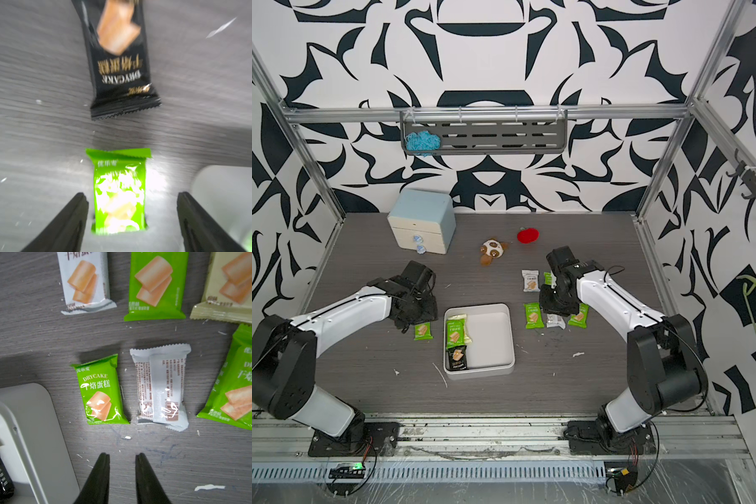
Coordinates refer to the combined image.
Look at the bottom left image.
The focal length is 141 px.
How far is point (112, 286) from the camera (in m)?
0.137
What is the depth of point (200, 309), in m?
0.118
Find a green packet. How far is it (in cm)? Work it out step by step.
Position in the image: (102, 391)
Edge pixels: (94, 360), (105, 423)
Span in pixels = √((105 − 94)² + (423 − 360)²) = 64 px
Real span ≈ 6.8 cm
Depth = focal length × real span / span in pixels = 141 × 6.8 / 64 = 15.0 cm
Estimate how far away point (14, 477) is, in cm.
24.2
